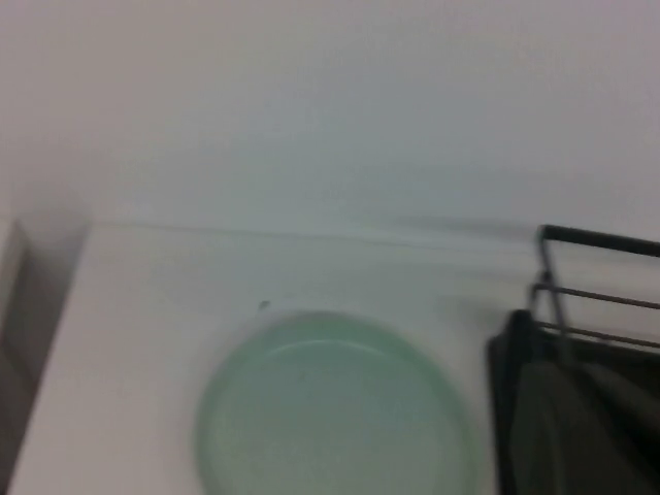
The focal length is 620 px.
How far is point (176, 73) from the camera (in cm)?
45.5
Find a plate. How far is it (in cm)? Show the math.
Pixel: (330, 414)
Endpoints: (200, 404), (462, 404)
Span in the image = 462 - 200 = 262 px
True span ≈ 19.2 cm
Distance from the camera = focal length · true span / span in the image = 620 · 19.2 / 262 = 45.4 cm
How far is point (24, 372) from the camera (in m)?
0.609
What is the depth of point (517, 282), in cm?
56.1
